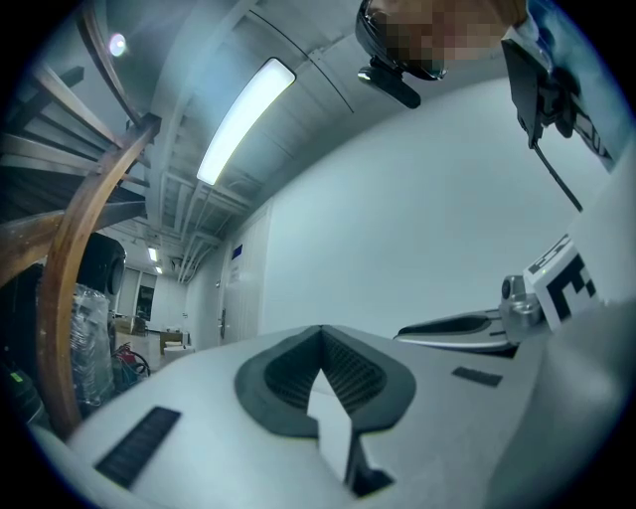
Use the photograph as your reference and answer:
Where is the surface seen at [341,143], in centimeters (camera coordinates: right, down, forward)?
(14.6, -74.6, 86.4)

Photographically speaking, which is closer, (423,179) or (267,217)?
(423,179)

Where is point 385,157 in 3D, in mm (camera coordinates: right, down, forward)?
(319, -475, 623)

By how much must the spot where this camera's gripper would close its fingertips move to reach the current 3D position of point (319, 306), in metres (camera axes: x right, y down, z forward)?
(-0.008, 0.180, 0.545)

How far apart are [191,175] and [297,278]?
5.734ft

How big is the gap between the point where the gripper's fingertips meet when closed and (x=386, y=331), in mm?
454

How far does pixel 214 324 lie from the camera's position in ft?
5.157

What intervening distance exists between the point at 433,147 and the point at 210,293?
277.7 cm

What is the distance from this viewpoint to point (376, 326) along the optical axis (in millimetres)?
477

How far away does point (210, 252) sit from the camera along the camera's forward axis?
8.298ft

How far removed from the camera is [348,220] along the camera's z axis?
0.675 meters

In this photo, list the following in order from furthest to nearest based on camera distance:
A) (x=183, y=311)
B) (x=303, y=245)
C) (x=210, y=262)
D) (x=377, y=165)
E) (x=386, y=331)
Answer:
(x=183, y=311)
(x=210, y=262)
(x=303, y=245)
(x=377, y=165)
(x=386, y=331)

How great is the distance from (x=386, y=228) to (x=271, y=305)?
0.766 metres

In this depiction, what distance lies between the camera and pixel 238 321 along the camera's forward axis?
1148mm

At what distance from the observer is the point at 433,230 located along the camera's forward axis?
43.2 cm

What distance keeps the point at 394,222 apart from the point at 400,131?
53.6 centimetres

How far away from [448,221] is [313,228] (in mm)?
619

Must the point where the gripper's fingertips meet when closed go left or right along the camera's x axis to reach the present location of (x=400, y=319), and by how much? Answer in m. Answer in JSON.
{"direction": "right", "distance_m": 0.258}

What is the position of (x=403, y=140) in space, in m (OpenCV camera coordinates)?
(0.412, -0.560, 0.572)

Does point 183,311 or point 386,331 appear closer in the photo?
point 386,331

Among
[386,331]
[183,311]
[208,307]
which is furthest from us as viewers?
[183,311]

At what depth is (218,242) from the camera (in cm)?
210.7

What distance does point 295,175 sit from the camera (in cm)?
111.9

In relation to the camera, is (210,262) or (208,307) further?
(210,262)

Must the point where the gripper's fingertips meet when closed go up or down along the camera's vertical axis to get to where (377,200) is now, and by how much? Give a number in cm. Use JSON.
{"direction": "up", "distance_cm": 28.9}

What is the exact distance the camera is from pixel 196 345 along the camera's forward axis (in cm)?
219.5

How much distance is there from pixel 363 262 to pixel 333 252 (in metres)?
0.159
